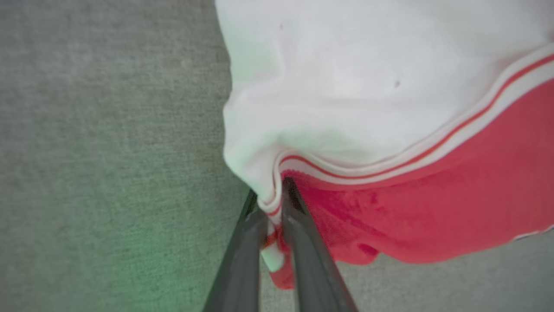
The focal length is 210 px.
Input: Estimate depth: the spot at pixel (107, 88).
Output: Estimated at 0.07 m.
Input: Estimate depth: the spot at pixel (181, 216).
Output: Estimated at 0.08 m.
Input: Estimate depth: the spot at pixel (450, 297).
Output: Estimated at 0.11 m.
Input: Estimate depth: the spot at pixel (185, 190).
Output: Estimated at 0.08 m.
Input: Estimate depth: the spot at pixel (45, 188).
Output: Estimated at 0.07 m.
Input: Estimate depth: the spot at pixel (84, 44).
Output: Estimated at 0.07 m.
